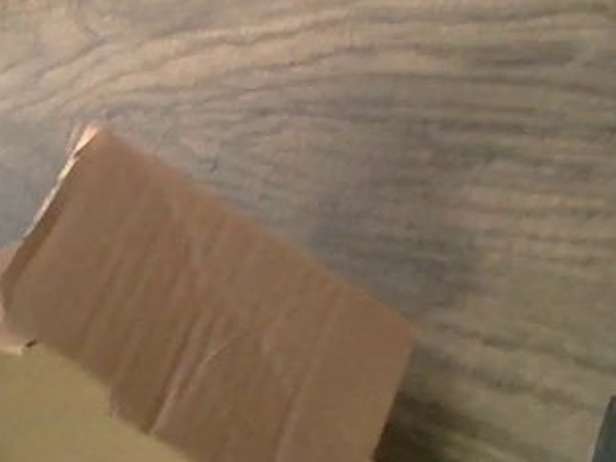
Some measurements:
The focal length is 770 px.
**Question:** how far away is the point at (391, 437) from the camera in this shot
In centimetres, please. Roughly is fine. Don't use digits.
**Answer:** twenty-two centimetres

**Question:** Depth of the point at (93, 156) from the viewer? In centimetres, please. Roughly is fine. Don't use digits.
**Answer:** fourteen centimetres

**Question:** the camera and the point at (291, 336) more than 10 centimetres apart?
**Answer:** yep

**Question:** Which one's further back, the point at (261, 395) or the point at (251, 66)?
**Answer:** the point at (251, 66)

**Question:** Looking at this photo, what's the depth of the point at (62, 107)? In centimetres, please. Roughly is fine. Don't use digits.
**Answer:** forty-one centimetres

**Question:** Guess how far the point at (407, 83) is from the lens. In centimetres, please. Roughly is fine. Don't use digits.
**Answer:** twenty-three centimetres

